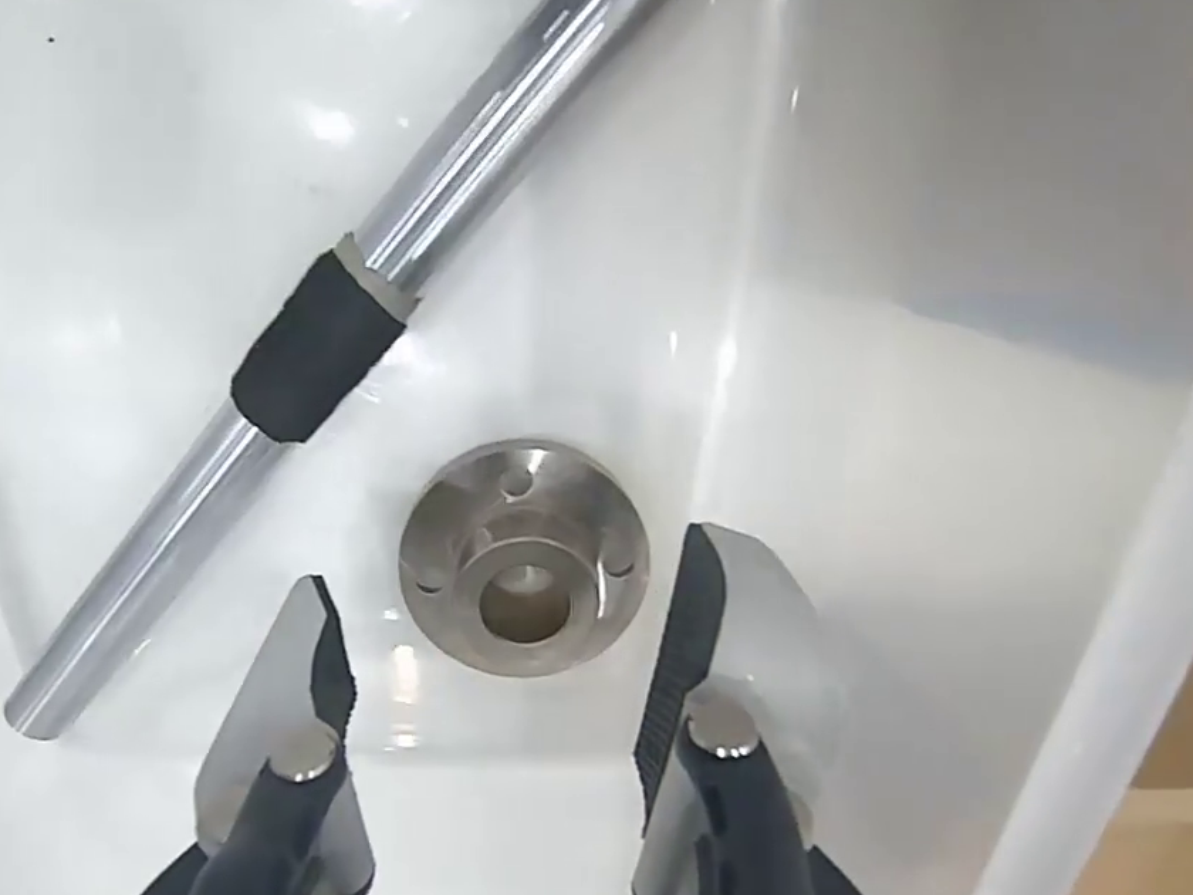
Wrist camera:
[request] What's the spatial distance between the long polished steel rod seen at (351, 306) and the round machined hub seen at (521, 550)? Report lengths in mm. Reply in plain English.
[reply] The distance of the long polished steel rod seen at (351, 306) from the round machined hub seen at (521, 550) is about 63 mm.
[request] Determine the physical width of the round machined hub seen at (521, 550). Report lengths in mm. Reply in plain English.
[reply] Measured across, the round machined hub seen at (521, 550) comes to 59 mm.
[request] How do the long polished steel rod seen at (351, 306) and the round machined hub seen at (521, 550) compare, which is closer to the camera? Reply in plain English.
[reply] Measured from the camera, the closer of the long polished steel rod seen at (351, 306) and the round machined hub seen at (521, 550) is the long polished steel rod.
